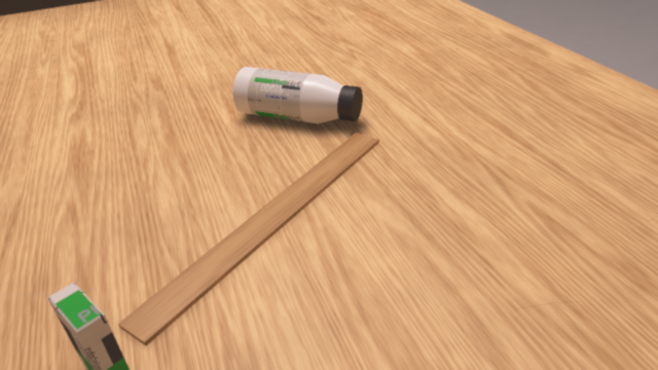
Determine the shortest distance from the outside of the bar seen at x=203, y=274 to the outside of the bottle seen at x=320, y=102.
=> About 1 centimeter
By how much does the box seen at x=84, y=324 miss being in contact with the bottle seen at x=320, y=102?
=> About 25 centimeters
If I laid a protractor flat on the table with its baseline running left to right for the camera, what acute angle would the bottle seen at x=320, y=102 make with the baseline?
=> About 22 degrees
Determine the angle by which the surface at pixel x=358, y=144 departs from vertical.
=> About 90 degrees
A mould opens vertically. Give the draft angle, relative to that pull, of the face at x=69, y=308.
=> About 90 degrees
